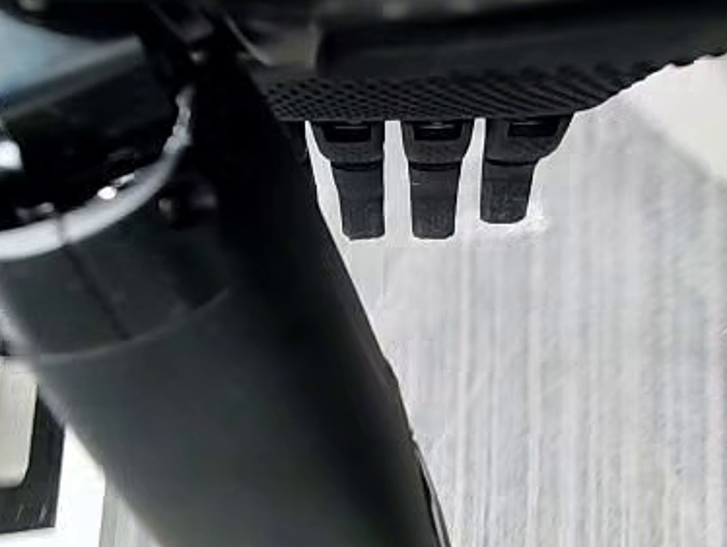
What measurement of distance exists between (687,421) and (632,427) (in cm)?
5.8

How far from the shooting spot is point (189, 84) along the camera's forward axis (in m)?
0.053

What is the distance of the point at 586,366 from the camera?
683 mm

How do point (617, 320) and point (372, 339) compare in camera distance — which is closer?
point (372, 339)

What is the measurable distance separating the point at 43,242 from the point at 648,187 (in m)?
0.712

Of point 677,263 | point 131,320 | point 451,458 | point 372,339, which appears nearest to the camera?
point 131,320

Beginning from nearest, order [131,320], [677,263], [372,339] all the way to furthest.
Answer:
[131,320] < [372,339] < [677,263]

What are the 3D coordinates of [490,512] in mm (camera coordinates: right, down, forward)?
(163, 310, 745)

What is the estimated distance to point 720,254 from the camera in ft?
1.949

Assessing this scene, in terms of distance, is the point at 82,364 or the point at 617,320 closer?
the point at 82,364

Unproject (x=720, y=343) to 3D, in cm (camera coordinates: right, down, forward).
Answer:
(36.2, 7.2, 58.2)

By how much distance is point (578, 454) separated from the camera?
26.50 inches

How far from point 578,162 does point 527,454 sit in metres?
0.370

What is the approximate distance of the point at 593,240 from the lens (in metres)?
0.699

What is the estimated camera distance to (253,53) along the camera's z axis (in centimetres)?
6.0

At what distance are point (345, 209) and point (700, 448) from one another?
22.52 inches

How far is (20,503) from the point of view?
1.453 meters

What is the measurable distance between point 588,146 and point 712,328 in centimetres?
26.4

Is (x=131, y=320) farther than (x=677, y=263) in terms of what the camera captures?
No

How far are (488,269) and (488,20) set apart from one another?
77.1 cm

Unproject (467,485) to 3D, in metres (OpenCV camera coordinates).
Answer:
(0.139, 0.285, 0.776)

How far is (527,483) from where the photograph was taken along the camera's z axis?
28.11 inches

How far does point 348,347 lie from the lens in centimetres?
6.1
